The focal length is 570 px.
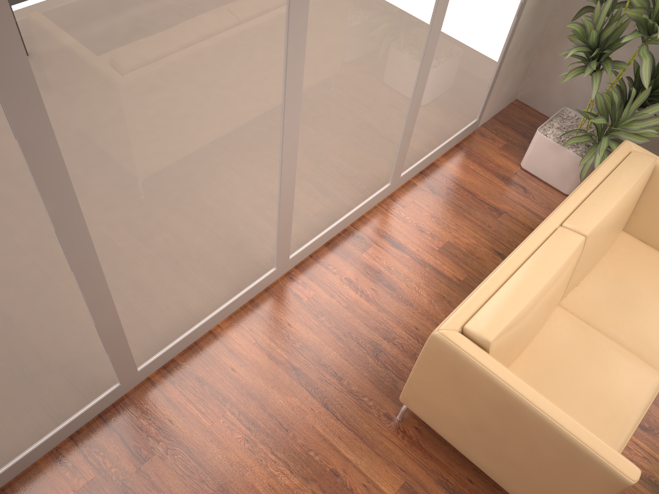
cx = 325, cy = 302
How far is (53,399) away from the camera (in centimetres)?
235

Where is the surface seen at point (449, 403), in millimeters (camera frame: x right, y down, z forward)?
(526, 430, 2408)

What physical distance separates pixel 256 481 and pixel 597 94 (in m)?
3.09

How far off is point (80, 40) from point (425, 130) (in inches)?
96.1

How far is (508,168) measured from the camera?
404 cm

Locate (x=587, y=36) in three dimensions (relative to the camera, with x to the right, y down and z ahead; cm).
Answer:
(146, -147, 316)

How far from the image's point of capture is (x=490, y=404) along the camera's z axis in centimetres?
221

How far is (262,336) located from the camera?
3.03 metres

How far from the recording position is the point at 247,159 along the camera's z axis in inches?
91.8

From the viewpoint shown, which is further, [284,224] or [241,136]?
[284,224]

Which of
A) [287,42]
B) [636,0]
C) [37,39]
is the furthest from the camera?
[636,0]

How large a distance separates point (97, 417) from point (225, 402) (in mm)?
598

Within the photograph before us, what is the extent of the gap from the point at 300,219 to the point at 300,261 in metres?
0.39

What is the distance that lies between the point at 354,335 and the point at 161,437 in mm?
1117

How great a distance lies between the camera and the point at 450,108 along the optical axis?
3626mm

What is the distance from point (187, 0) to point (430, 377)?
5.36 feet

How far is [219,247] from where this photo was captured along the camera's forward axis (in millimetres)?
2582

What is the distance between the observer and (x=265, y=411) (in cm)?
279

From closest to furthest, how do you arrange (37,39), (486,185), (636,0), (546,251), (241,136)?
(37,39) → (241,136) → (546,251) → (636,0) → (486,185)

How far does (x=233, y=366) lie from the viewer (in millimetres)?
2910

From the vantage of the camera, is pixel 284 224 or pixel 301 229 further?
pixel 301 229

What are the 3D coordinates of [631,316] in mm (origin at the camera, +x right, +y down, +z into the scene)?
(1520, 73, 2825)

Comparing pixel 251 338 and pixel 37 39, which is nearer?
pixel 37 39
